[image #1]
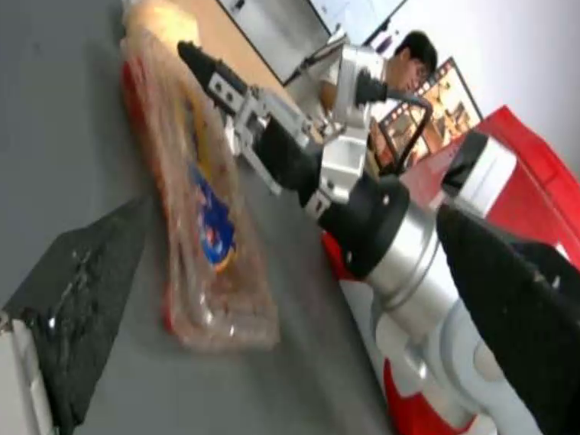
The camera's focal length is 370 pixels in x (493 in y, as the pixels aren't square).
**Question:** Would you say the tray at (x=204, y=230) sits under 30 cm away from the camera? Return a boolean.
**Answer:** True

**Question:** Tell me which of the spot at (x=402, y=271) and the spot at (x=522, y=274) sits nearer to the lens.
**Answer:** The spot at (x=522, y=274)

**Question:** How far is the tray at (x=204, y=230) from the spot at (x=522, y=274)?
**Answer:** 18.1 cm

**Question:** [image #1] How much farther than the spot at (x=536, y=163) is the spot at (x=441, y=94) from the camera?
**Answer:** 125.9 cm

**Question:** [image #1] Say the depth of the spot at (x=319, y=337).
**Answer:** 41.5 cm

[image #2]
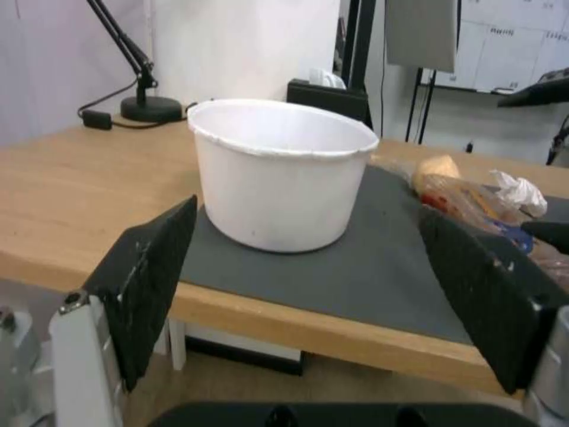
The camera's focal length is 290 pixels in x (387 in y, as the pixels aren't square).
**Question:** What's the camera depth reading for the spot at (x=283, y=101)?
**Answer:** 84.0 cm

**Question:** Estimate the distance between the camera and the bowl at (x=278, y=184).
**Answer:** 27.2 cm

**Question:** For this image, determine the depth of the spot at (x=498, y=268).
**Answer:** 8.2 cm

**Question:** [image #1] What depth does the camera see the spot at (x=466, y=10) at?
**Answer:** 350.6 cm

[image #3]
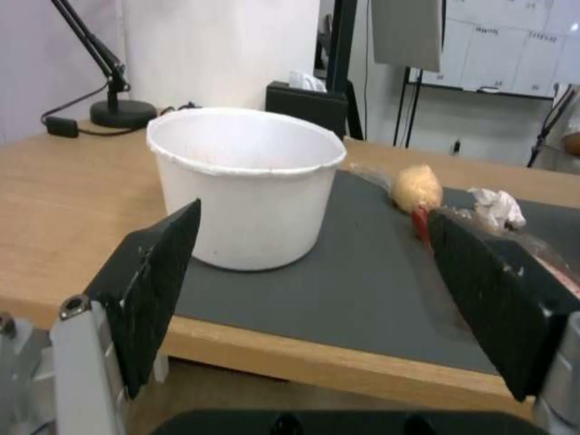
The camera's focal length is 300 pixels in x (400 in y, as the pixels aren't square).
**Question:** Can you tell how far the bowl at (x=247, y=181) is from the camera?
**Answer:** 25.9 cm

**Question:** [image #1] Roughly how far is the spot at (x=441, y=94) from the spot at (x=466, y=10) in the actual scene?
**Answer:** 233.4 cm

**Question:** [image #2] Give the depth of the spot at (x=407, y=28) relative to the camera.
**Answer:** 173.0 cm

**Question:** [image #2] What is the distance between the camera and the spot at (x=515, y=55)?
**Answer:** 249.1 cm

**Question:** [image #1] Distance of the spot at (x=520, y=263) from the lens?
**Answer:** 9.0 cm

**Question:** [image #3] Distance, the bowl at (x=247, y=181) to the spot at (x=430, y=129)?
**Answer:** 311.8 cm

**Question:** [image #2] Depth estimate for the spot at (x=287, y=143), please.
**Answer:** 44.9 cm

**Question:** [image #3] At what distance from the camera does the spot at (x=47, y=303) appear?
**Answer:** 25.9 cm

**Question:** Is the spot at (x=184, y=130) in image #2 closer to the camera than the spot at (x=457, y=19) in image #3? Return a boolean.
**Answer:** True

